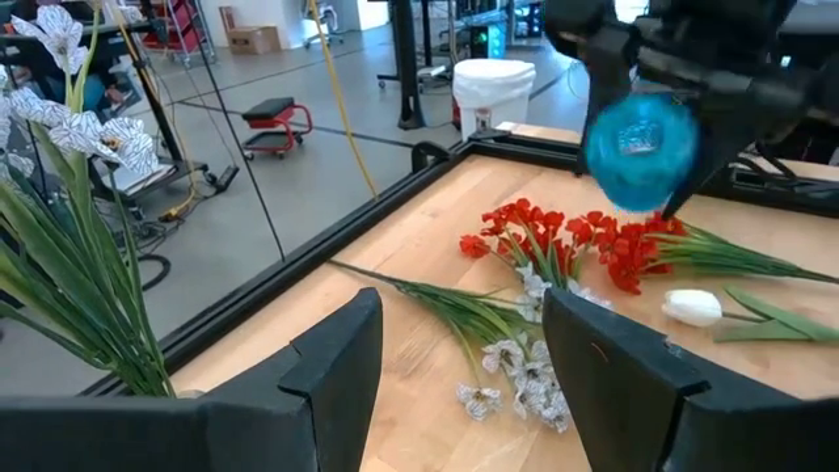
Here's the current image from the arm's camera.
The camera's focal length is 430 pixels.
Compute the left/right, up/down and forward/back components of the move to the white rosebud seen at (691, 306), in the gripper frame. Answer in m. Right by 0.233 m / down by 0.132 m / forward by 0.244 m
